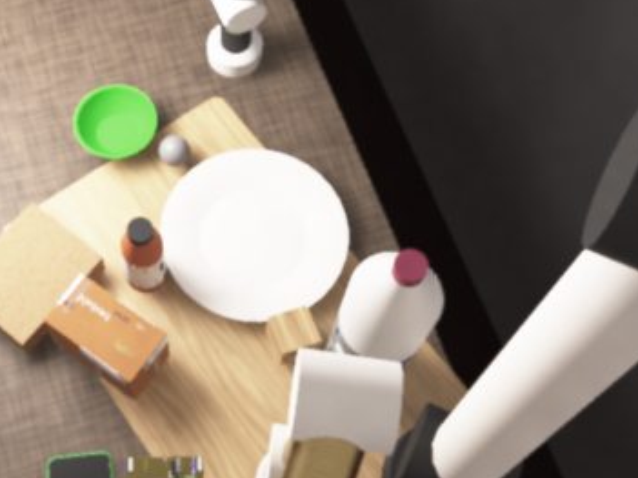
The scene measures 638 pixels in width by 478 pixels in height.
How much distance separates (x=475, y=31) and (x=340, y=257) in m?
0.574

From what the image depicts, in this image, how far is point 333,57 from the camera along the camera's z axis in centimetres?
214.7

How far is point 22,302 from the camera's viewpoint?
45.65 inches

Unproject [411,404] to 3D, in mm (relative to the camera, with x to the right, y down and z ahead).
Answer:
(102, 186, 1203)

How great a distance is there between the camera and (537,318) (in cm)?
74.3

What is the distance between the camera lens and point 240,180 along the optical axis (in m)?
1.281

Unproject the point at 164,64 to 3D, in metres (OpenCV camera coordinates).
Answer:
(-0.203, -0.231, 1.347)

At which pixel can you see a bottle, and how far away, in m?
[142, 255], 1.124 m

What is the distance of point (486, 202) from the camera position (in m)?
1.812

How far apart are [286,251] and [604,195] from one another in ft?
2.254

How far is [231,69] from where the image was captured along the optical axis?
1.329m

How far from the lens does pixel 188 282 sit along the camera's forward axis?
121.2 centimetres

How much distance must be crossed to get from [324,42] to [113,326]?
1183 millimetres

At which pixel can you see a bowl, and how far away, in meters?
(115, 122), 1.301 meters

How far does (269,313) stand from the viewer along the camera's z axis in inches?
47.53

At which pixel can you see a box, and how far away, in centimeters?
(28, 275), 117.3 centimeters
